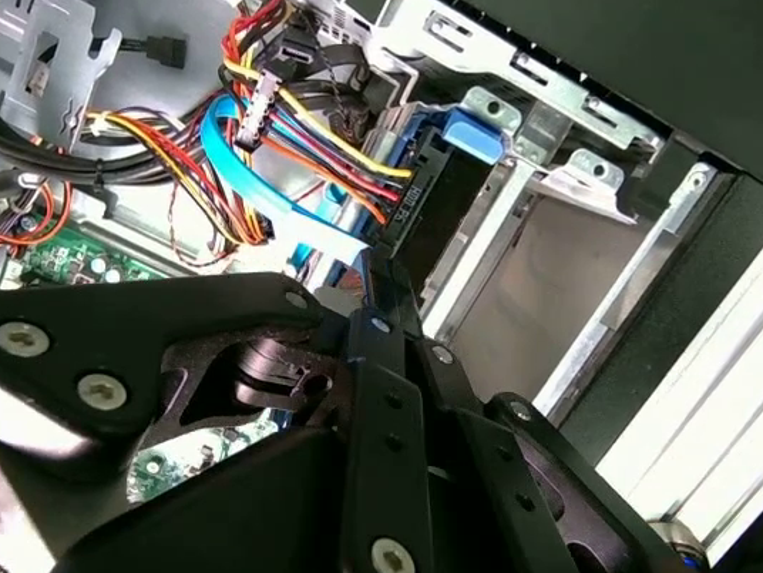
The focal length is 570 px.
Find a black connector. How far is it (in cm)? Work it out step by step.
Location: (167, 50)
Opposite edges: (145, 49), (185, 54)
Apparent size = √((185 - 145)² + (54 - 49)²) = 40 px
Real size ≈ 2.0 cm
Distance from the camera = focal length · real size / apparent size = 570 · 2.0 / 40 = 28.5 cm
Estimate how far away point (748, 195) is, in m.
0.150
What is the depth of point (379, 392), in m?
0.096
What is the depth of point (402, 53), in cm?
18.1
